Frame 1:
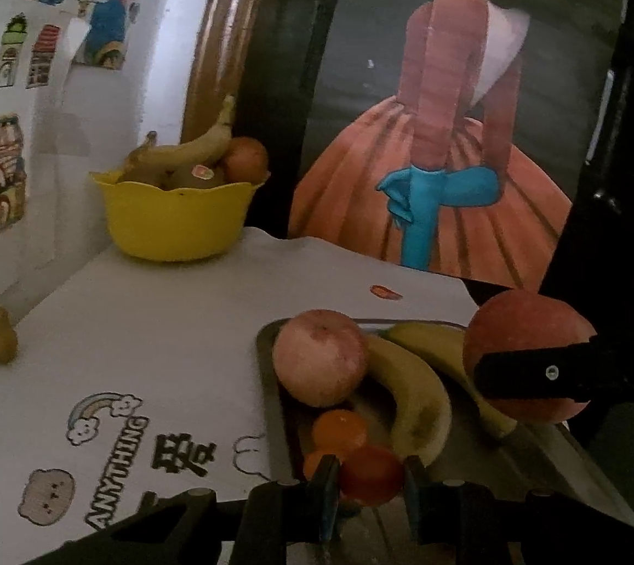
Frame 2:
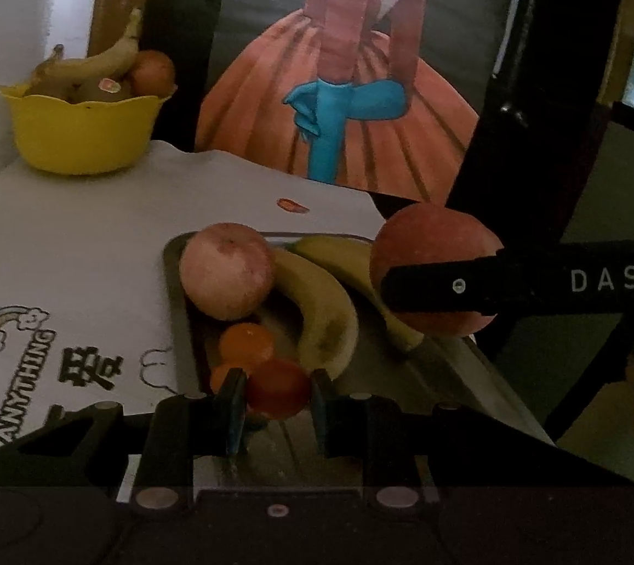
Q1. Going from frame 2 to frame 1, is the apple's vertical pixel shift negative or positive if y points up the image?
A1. negative

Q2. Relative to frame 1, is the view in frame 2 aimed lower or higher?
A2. lower

